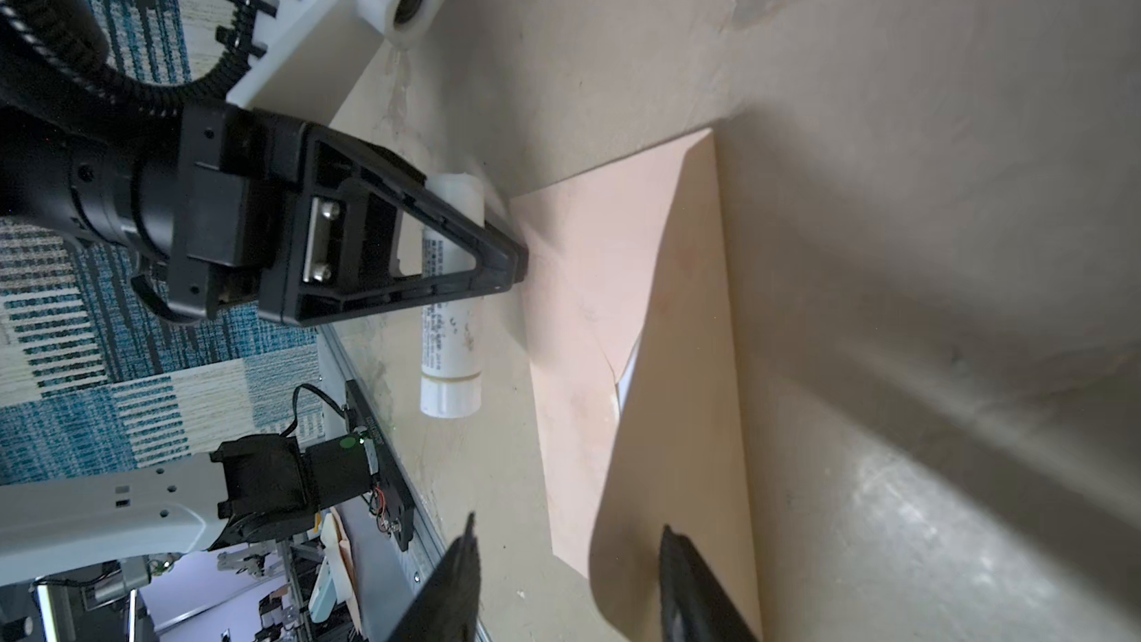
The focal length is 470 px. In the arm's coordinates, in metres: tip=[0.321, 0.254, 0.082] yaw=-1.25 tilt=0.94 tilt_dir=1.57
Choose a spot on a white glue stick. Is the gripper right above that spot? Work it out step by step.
White glue stick: pixel (449, 324)
Going straight down, the gripper lands at: (720, 474)
Error right in the picture ≈ -0.105 m
Error up in the picture ≈ 0.022 m
Picture right, in the arm's axes = (cos(yaw), sin(yaw)) = (cos(-1.25), sin(-1.25)) = (0.315, -0.949)
Picture up, in the arm's axes = (-sin(yaw), cos(yaw)) = (0.949, 0.315)
Move = error right · picture right + error up · picture up = -0.105 · (0.315, -0.949) + 0.022 · (0.949, 0.315) = (-0.012, 0.107) m
Goal = tip + move = (0.321, 0.254) + (-0.012, 0.107) = (0.309, 0.361) m
Length of the move = √((-0.012)² + 0.107²) = 0.108 m
Lined up (within 0.02 m)? 0.108 ≥ 0.02, so no
